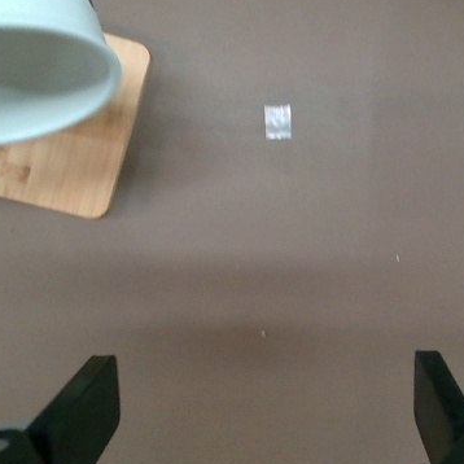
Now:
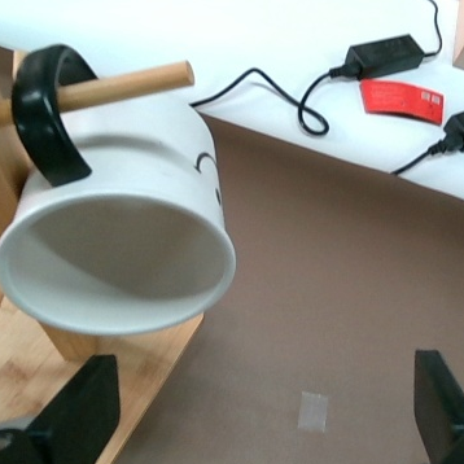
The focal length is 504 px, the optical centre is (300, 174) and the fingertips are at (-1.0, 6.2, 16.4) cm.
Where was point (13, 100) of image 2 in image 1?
out of view
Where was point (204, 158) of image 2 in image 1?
out of view
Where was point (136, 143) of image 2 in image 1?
out of view
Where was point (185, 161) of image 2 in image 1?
out of view
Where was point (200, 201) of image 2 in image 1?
[40, 3]
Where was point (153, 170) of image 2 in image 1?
out of view
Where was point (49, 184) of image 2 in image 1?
out of view
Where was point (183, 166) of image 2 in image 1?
out of view
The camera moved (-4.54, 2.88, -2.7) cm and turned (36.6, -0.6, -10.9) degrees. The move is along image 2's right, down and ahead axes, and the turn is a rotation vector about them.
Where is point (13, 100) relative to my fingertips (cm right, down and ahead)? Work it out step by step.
Same point in image 1: out of view, so can't triangulate
Depth ~ 17.5 cm
Right of the camera = (x - centre x) * depth / focal length = (13 - 300) * 17.5 / 504 = -10.0 cm
Down from the camera = (y - centre y) * depth / focal length = (100 - 174) * 17.5 / 504 = -2.6 cm
From the fingertips = (right, down, depth) - fingertips = (-10.0, -2.6, 17.5) - (-1.0, 6.2, 16.4) = (-9.0, -8.8, 1.1) cm
Between the fingers? no
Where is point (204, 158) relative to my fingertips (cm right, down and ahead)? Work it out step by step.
Same point in image 1: out of view, so can't triangulate
Depth ~ 23.4 cm
Right of the camera = (x - centre x) * depth / focal length = (204 - 300) * 23.4 / 504 = -4.5 cm
Down from the camera = (y - centre y) * depth / focal length = (158 - 174) * 23.4 / 504 = -0.7 cm
From the fingertips = (right, down, depth) - fingertips = (-4.5, -0.7, 23.4) - (-1.0, 6.2, 16.4) = (-3.5, -6.9, 7.0) cm
Between the fingers? no
